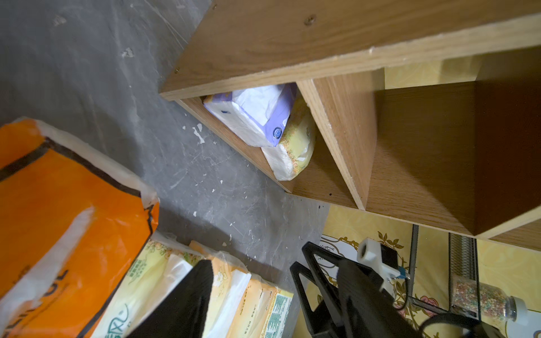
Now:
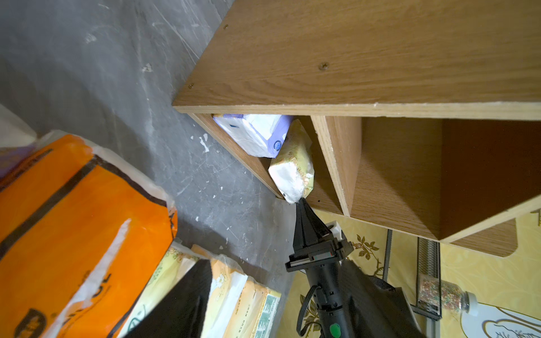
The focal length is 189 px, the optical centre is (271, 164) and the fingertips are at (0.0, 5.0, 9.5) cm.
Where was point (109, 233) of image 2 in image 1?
[61, 224]
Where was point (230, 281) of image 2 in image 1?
[231, 279]
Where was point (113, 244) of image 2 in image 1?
[66, 237]
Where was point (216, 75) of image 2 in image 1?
[200, 55]
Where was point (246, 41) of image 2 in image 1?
[232, 15]
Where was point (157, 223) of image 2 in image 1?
[129, 215]
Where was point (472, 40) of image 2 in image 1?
out of view
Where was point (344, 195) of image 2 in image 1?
[354, 184]
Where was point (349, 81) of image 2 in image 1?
[339, 30]
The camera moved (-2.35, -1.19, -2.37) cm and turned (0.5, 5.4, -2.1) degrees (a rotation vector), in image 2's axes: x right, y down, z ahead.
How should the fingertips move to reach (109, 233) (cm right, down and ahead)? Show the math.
In image 1: (61, 224)
Lens distortion: small
Corrected for the turn = (61, 224) rotated by (-0.5, -5.4, 2.1) degrees = (13, 224)
Parallax in x = 13 - 109 = -96 px
Pixels from centre = 13 - 271 = -258 px
Depth = (focal length * move right - pixels from centre * move ahead) / parallax = (189 * (-2.35) - (-258) * (-2.37)) / (-96) = (-444.15 - 611.46) / (-96) = -1055.61 / (-96) = 11.0 cm
Right of the camera: about -9.5 cm
Down from the camera: about 3.8 cm
From the fingertips = (right, down, depth) - fingertips = (-9.5, 3.8, 11.0) - (0.0, 5.0, 9.5) = (-9.5, -1.2, 1.5) cm
Would closing now pinch that exact spot? no
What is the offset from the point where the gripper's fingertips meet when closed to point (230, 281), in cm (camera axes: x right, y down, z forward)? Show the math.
In image 1: (231, 279)
Lens distortion: small
Corrected for the turn = (231, 279) rotated by (-0.5, -5.4, 2.1) degrees = (207, 282)
Parallax in x = 207 - 230 = -23 px
Pixels from centre = 207 - 271 = -64 px
Depth = (focal length * move right - pixels from centre * move ahead) / parallax = (189 * (-2.35) - (-64) * (-2.37)) / (-23) = (-444.15 - 151.68) / (-23) = -595.83 / (-23) = 25.9 cm
Right of the camera: about -5.6 cm
Down from the camera: about 15.1 cm
From the fingertips = (right, down, depth) - fingertips = (-5.6, 15.1, 25.9) - (0.0, 5.0, 9.5) = (-5.6, 10.1, 16.4) cm
Would closing now pinch that exact spot? no
